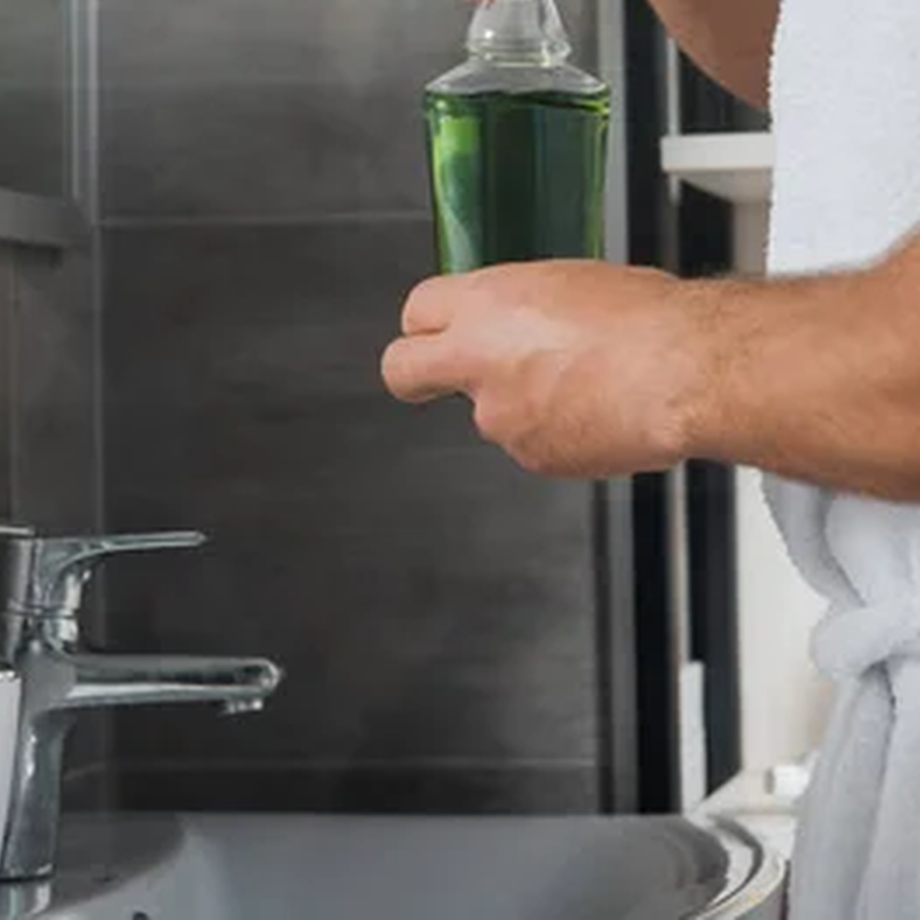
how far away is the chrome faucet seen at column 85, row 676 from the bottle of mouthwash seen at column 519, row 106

0.35m

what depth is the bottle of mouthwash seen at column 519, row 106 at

1.55m

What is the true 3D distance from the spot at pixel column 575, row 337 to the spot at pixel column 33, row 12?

0.76m

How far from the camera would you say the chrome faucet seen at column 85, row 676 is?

1.74m

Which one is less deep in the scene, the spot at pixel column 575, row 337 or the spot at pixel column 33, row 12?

The spot at pixel column 575, row 337

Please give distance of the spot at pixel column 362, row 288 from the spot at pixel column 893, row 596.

0.71m

